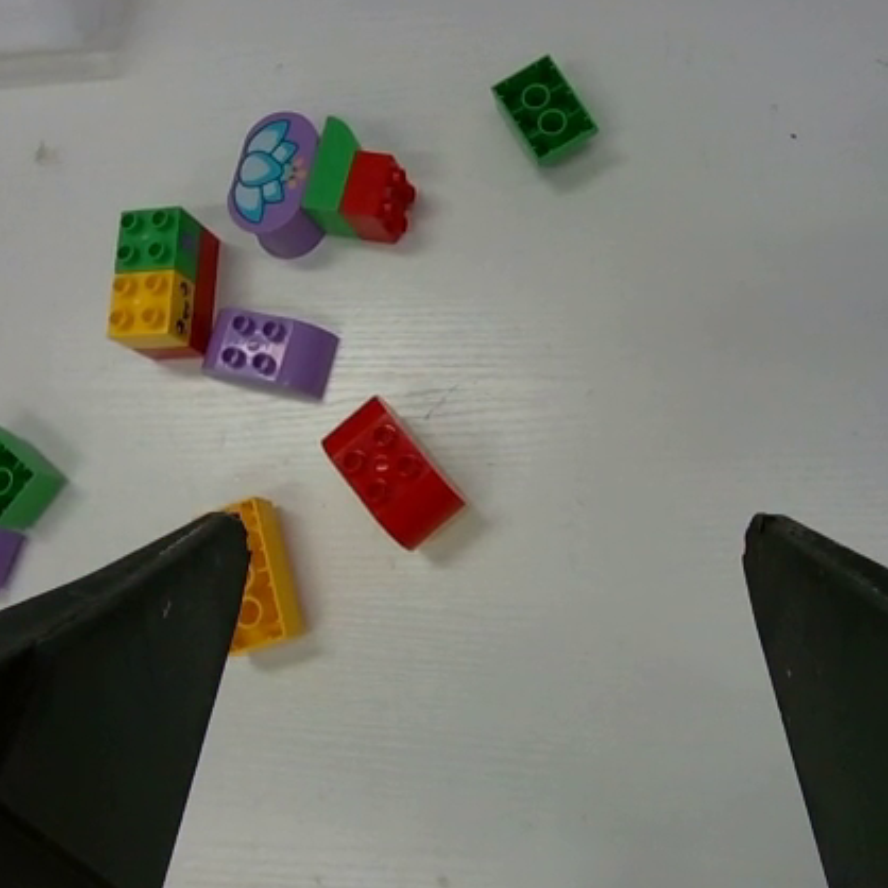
- Treating the picture as a map oriented with north at the top, which is further south: the orange-yellow brick at (x=268, y=621) or the curved purple brick at (x=277, y=154)?
- The orange-yellow brick
- From the camera's view, which side of the green brick at (x=9, y=481) faces away from the orange-yellow brick at (x=268, y=621), right or left, so a sideways reach there won't hit the orange-yellow brick at (x=268, y=621)?
- Left
- For the orange-yellow brick at (x=268, y=621) to come early in a sideways sweep across the picture, which side should the sweep start on, left or right?
- Left
- After a quarter turn clockwise, is the curved purple brick at (x=277, y=154) above or below the green brick at (x=9, y=481)?
- Below
- To drag the curved purple brick at (x=277, y=154) toward the centre of the photo, which way should it be pulled, right or left?
- Right
- Reading the picture as a north-up map, is the orange-yellow brick at (x=268, y=621) further north than the green brick at (x=9, y=481)?
- No
